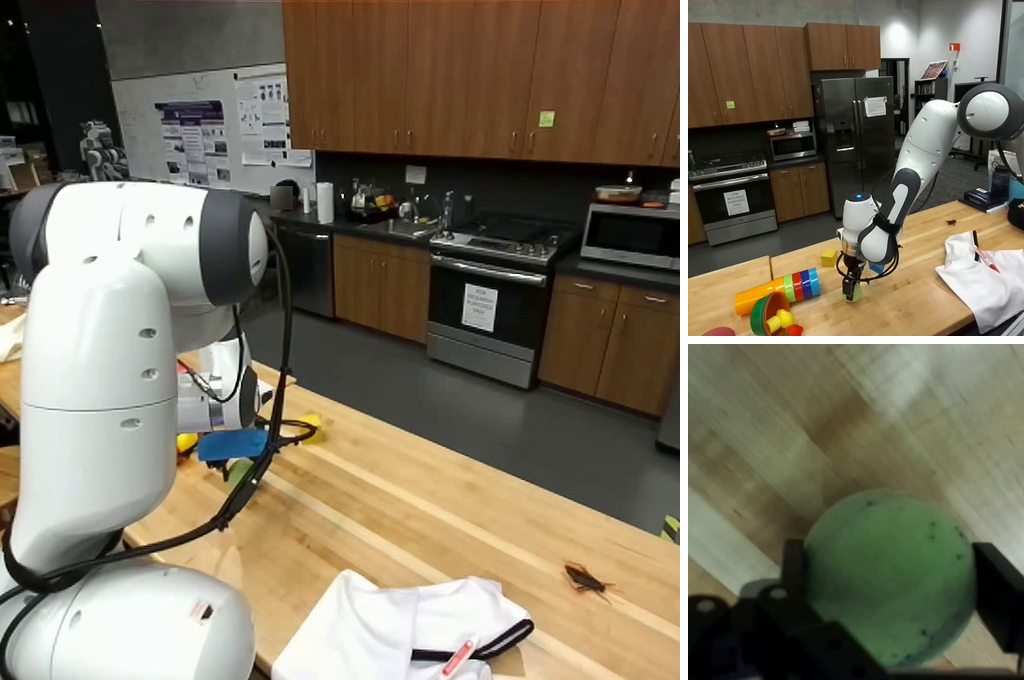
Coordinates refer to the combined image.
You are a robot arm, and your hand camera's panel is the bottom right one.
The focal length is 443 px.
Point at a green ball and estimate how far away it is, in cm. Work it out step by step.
Location: (888, 585)
Opposite edges: (822, 515), (964, 629)
Span in the image = √((964 − 822)² + (629 − 515)²) = 182 px
Physical span ≈ 6.3 cm
Distance = focal length × physical span / span in the image = 443 × 6.3 / 182 = 15.3 cm
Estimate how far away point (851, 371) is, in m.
0.171
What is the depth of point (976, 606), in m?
0.157
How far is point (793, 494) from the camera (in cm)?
19.4
